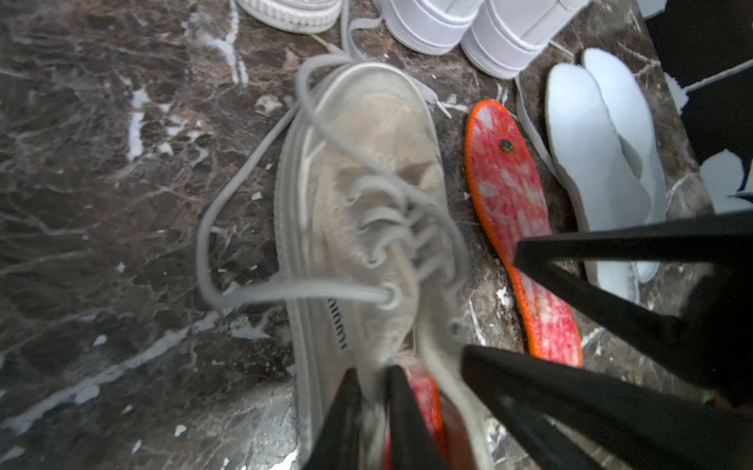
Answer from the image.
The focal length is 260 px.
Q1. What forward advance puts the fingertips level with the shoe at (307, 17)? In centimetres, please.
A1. Depth-wise, along the approach, the shoe at (307, 17) lies in front of the fingers by 15.3 centimetres.

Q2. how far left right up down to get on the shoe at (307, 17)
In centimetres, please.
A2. For a straight-on approach to the shoe at (307, 17), shift the end effector 4.1 centimetres left and 12.6 centimetres up.

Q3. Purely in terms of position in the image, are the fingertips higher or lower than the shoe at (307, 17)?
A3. In the image, the fingertips appear lower than the shoe at (307, 17).

